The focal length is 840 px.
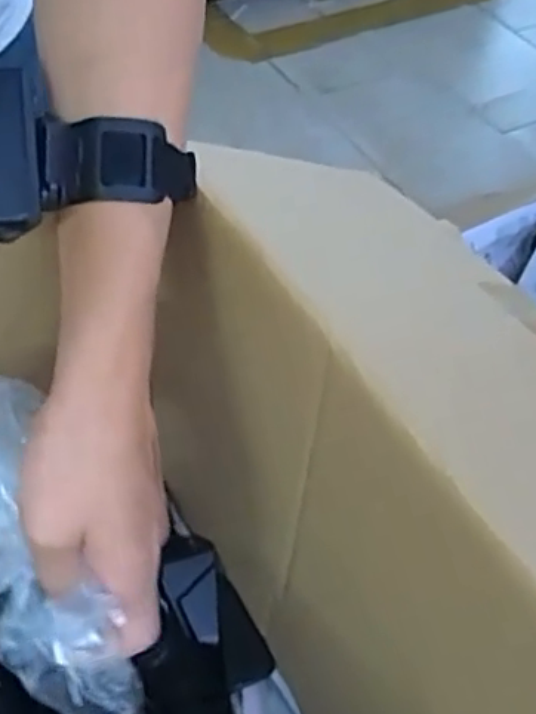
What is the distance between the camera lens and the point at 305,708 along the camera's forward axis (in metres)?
0.56

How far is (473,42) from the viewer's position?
2089mm

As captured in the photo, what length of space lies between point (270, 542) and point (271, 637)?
108mm

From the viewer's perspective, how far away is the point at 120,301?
34.3 cm

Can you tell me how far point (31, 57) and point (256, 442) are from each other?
276 millimetres

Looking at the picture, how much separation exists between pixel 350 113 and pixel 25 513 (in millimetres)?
1629

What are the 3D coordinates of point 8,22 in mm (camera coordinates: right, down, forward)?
(-156, -201, 483)

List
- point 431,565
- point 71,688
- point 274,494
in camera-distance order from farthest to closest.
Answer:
point 274,494 → point 71,688 → point 431,565

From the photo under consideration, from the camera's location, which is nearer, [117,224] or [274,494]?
[117,224]

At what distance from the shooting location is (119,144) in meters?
0.34

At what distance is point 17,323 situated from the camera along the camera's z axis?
1.469ft

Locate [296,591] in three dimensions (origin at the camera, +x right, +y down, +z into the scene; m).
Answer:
(0.016, 0.131, 0.486)

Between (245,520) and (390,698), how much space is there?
4.91 inches

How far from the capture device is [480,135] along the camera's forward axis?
174.7 centimetres

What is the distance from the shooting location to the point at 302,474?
1.339 feet

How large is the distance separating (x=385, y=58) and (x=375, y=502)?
178.6 cm

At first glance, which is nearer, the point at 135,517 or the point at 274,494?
the point at 135,517

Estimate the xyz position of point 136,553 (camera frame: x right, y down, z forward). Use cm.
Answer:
(-5.5, 8.1, 35.5)

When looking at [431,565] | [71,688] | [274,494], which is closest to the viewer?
[431,565]

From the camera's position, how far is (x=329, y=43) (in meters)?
2.01

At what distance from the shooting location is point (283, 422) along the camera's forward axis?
40.1 cm

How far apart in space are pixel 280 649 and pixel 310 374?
10.68 inches
